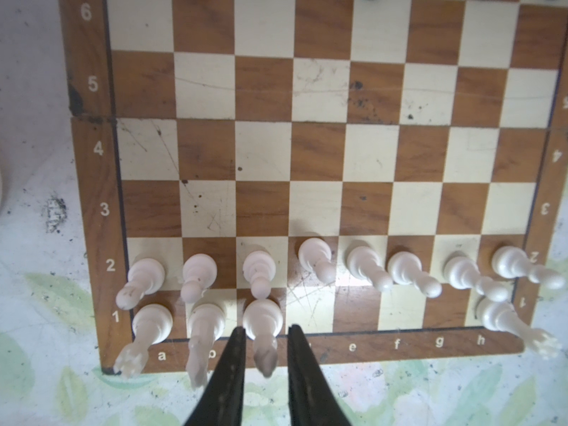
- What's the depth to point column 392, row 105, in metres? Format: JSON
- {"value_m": 0.113}
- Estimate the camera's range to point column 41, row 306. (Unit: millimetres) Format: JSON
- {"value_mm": 125}
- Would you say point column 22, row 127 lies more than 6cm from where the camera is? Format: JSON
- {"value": true}
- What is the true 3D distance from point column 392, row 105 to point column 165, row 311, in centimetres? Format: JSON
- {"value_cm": 14.1}
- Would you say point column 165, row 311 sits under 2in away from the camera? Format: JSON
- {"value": false}
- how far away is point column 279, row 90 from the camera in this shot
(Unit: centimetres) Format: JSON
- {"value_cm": 10.5}
